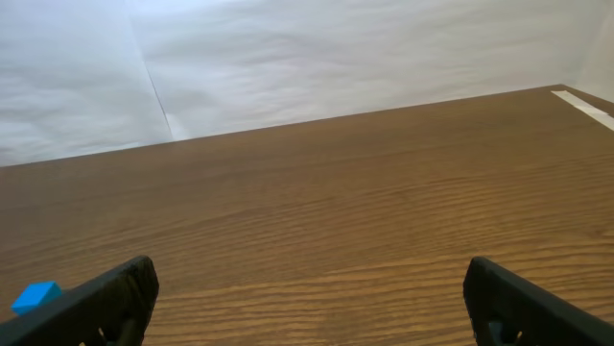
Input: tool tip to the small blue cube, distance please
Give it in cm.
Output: 34.0 centimetres.
